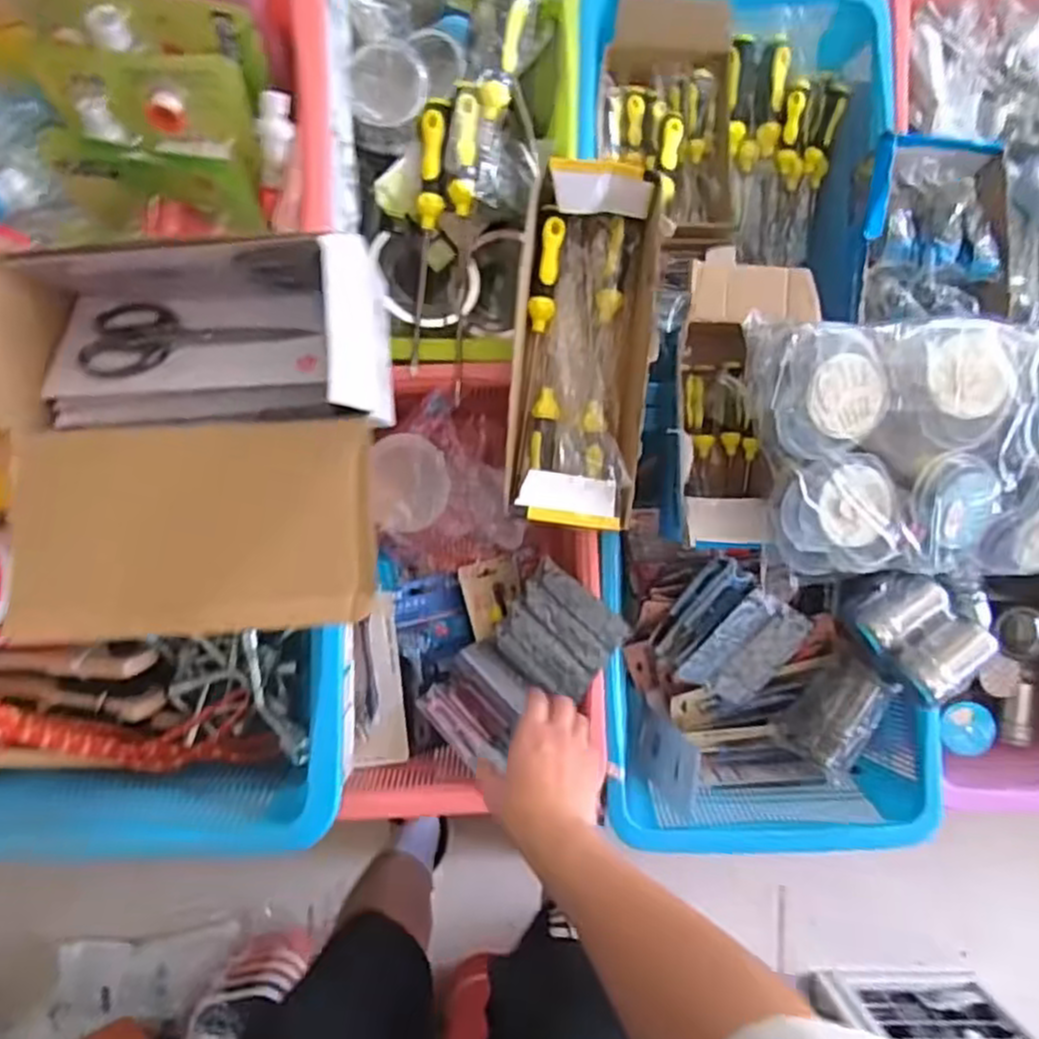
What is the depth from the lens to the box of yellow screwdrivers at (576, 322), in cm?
67.0
